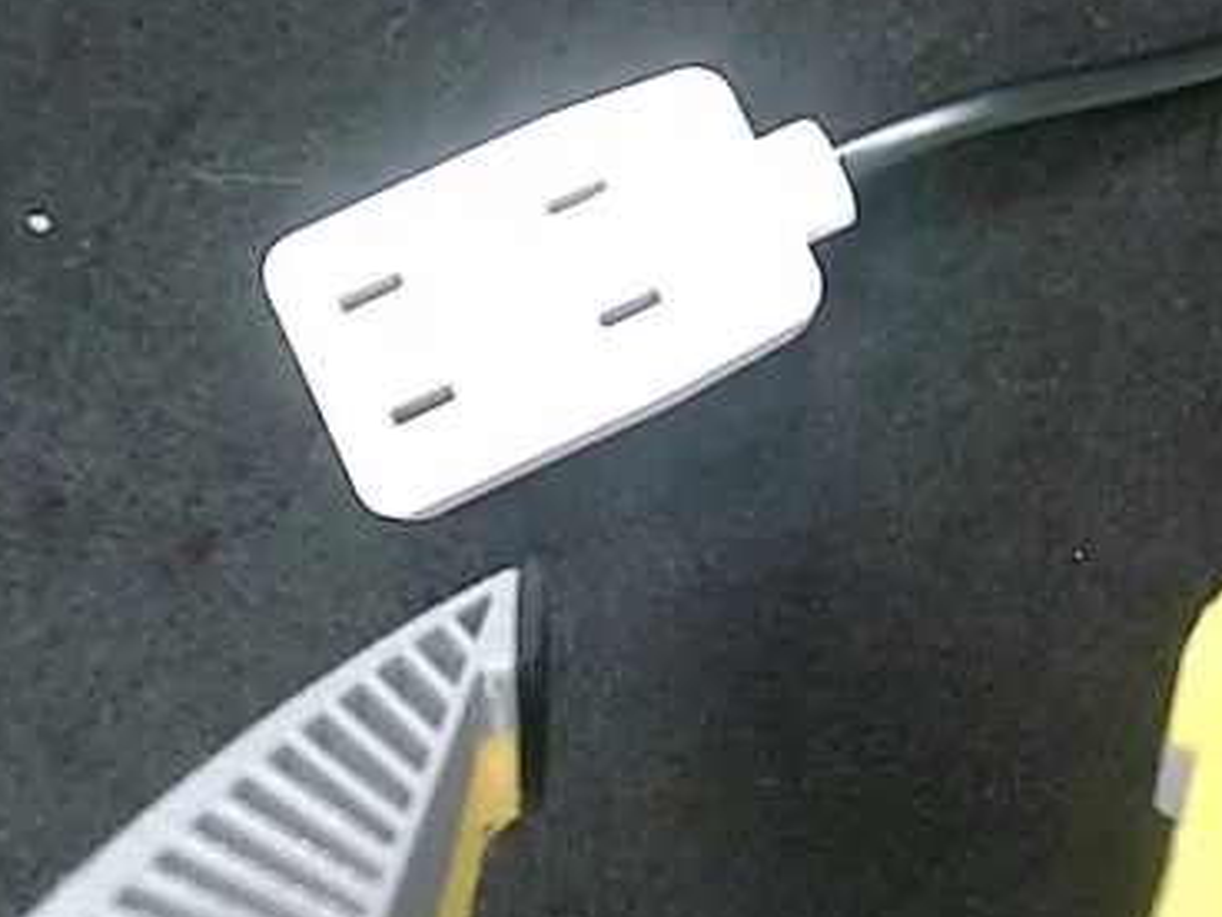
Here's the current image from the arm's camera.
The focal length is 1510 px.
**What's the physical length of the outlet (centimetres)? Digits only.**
6

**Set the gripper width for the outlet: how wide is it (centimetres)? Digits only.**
3

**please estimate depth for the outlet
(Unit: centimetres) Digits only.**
14

